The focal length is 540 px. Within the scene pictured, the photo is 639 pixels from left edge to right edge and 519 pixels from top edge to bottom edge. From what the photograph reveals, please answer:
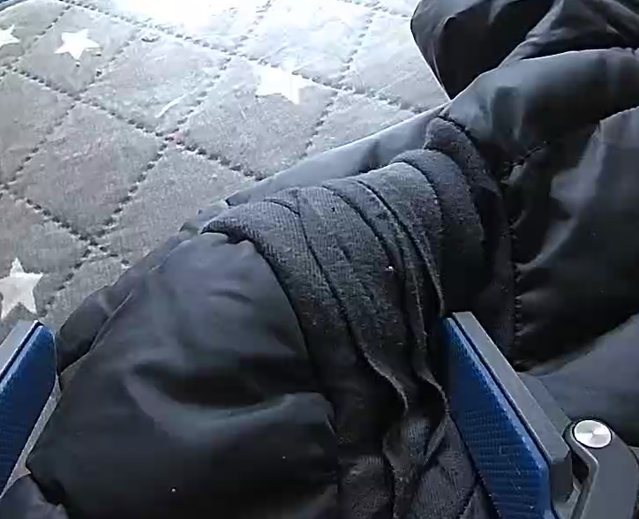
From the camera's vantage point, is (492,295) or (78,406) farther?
(492,295)

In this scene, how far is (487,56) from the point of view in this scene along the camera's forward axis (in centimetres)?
17.1

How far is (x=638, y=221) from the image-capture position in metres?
0.137

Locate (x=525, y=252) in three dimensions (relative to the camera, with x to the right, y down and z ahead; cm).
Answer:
(5.8, 0.0, 14.5)

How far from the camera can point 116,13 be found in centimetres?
22.8

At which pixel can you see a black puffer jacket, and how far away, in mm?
(637,179), 139 mm

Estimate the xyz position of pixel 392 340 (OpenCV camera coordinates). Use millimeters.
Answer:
(17, 19, 125)

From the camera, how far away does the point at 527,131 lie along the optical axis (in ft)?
0.472

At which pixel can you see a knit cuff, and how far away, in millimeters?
[372, 259], 126 millimeters

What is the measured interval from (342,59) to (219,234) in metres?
0.119

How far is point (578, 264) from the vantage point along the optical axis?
0.457 feet

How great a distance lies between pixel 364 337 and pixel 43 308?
10.8 centimetres

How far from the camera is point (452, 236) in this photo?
136 mm

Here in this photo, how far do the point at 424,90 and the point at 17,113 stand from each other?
6.82 inches

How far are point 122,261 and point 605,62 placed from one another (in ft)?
0.563

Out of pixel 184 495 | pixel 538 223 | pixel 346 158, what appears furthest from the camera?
pixel 346 158

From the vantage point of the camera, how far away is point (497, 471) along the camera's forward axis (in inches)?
3.69

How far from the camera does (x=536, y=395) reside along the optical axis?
0.096m
